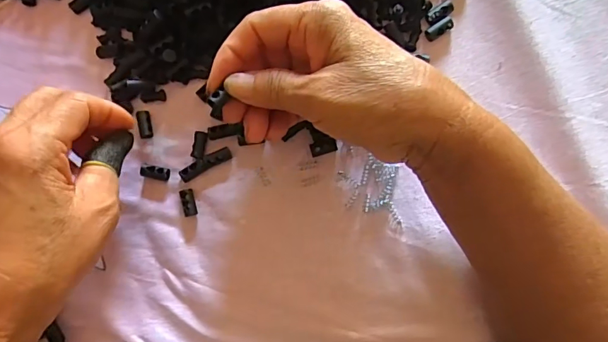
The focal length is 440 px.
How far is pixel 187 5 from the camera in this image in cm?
29.0

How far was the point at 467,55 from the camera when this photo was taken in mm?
305

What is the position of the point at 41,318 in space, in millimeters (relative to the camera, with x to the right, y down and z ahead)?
(-131, 73, 221)

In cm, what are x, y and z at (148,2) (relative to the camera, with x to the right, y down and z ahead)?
(-10.3, -11.2, 29.8)

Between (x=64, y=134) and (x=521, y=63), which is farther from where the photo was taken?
(x=521, y=63)

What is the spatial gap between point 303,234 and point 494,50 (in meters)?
0.180

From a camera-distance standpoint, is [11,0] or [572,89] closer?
[572,89]

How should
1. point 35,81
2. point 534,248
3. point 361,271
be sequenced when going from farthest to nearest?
point 35,81
point 361,271
point 534,248

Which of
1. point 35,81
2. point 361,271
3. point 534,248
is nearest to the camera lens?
point 534,248

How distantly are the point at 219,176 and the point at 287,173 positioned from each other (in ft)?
0.158

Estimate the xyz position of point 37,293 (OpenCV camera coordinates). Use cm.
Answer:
(-12.8, 5.9, 21.5)

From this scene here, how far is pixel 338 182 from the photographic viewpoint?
30.1cm

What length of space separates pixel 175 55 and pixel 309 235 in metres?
0.150

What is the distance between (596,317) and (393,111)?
0.493ft

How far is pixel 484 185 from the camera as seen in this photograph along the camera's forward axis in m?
0.227

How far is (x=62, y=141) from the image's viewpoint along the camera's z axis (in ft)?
0.760

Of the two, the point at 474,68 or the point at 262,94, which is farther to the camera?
the point at 474,68

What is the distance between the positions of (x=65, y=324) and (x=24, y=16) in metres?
0.221

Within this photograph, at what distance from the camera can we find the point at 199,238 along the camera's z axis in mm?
301

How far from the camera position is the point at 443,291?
0.289 metres

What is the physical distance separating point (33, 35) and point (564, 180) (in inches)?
15.17

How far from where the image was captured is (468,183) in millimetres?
231

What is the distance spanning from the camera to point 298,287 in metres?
0.292
